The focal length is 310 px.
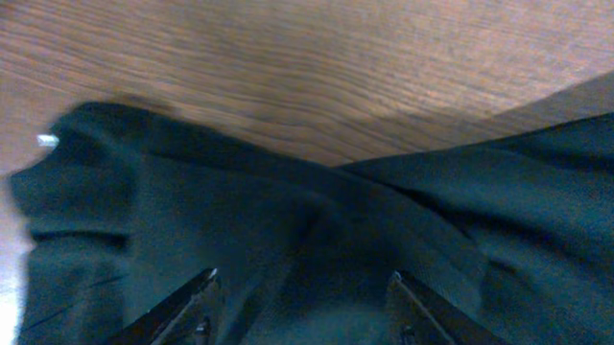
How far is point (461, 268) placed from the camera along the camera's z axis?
5.26 inches

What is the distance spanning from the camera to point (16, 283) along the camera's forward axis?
18.8 centimetres

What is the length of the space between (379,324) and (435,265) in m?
0.035

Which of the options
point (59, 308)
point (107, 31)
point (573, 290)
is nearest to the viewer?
point (573, 290)

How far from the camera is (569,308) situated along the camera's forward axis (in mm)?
129

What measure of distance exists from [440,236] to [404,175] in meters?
0.031

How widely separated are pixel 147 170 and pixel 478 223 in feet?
0.516

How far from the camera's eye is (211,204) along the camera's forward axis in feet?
0.491

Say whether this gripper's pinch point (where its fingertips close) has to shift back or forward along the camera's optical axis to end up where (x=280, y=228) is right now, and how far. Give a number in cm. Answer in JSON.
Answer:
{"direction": "forward", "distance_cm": 5.3}

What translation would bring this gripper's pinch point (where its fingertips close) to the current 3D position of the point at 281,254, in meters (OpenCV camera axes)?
(-0.010, 0.004, 0.052)

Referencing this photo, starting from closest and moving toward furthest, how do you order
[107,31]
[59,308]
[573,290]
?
[573,290], [59,308], [107,31]

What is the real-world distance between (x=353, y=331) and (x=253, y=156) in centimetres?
9.5

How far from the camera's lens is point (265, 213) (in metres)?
0.149

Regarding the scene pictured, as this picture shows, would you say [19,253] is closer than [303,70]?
No

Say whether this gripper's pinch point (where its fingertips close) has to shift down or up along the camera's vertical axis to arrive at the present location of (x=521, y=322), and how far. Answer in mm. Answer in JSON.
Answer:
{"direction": "down", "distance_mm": 30}

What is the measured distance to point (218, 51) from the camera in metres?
0.176

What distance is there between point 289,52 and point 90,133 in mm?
114

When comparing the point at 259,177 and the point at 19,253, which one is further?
the point at 19,253

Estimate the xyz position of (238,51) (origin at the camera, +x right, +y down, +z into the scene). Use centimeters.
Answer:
(-3.7, -6.7, 17.3)

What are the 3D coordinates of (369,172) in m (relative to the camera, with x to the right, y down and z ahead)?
(0.032, 0.000, 0.152)

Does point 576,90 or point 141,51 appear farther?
point 141,51

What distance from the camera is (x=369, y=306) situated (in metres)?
0.135

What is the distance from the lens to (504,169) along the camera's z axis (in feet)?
0.440

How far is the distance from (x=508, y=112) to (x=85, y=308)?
0.238 m

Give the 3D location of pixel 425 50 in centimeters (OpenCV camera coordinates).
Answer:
(6.0, -6.0, 15.4)

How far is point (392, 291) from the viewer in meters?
0.093

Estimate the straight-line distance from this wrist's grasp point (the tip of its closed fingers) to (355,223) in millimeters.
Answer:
54
